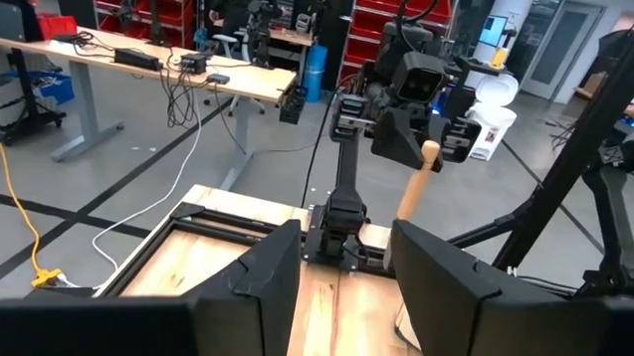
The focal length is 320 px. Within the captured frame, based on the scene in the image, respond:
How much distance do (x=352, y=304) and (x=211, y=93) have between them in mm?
3642

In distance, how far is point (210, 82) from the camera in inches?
74.84

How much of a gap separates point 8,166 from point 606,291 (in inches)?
119.83

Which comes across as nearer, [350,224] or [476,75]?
[350,224]

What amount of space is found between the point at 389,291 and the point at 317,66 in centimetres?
374.4

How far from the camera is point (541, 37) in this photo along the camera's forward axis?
500.9 centimetres

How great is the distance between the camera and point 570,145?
0.537m

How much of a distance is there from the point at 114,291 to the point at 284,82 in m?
1.851

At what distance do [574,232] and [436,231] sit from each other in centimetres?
140.0

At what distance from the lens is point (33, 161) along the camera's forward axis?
221.7 cm

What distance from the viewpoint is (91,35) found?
2.176 metres

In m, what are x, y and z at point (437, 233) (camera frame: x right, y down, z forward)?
(0.885, 0.406, 2.353)

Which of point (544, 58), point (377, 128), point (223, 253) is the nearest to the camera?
point (377, 128)

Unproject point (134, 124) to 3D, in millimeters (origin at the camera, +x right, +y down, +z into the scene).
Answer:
(-1660, -485, 2932)

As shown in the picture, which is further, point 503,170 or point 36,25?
point 503,170

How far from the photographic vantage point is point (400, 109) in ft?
1.181

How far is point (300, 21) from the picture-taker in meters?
3.928

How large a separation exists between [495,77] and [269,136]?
254.5 cm

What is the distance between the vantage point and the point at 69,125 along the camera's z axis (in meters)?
2.710

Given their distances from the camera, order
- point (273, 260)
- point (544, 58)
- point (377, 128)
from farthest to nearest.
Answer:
point (544, 58)
point (377, 128)
point (273, 260)

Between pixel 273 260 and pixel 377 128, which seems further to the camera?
pixel 377 128

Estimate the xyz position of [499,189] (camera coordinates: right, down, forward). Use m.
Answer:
(1.794, 0.113, 3.143)

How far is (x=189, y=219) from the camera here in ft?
2.451
